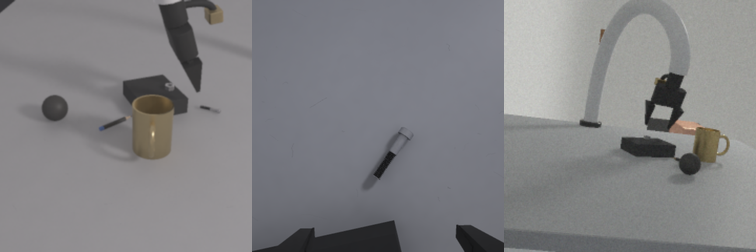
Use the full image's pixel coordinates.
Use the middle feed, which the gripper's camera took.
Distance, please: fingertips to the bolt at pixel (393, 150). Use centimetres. Around 8 cm
